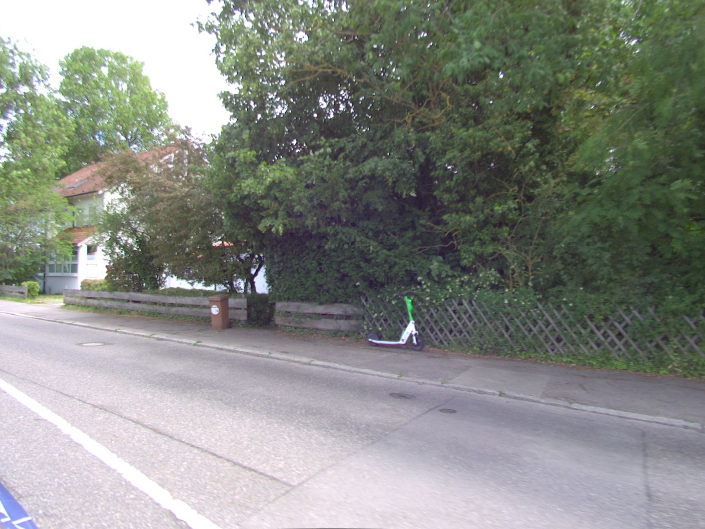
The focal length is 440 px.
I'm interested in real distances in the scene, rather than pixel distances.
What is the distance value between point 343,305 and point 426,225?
2.67 m

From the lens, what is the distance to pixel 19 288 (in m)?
26.8

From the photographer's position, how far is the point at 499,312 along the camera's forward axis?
834cm

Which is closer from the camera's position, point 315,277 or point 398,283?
point 398,283

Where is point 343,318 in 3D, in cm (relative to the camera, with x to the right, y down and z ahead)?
(-22, 124, 1050)

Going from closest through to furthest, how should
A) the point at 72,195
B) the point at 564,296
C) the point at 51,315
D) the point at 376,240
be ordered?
the point at 564,296
the point at 376,240
the point at 51,315
the point at 72,195

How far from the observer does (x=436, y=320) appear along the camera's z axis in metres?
9.08

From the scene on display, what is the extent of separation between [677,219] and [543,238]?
2366mm

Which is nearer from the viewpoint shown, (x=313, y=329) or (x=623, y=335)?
(x=623, y=335)

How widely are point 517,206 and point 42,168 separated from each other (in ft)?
104

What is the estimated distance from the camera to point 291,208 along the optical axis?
927cm

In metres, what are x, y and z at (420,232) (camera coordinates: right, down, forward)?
(1.49, -0.68, 9.82)

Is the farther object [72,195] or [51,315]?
[72,195]

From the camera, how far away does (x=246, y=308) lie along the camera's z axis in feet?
40.7

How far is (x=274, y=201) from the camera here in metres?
9.50

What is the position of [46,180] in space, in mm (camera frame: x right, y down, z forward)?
(-21259, -5704, 29641)

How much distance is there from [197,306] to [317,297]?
5.08 metres

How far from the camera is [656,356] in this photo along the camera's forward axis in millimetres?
7011

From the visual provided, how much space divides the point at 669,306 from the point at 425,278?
402 centimetres

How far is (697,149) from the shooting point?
21.9 feet

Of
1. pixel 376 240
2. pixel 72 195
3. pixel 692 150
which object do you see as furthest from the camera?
pixel 72 195

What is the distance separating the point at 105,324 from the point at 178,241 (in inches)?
143

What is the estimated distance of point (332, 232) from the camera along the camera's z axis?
946 cm
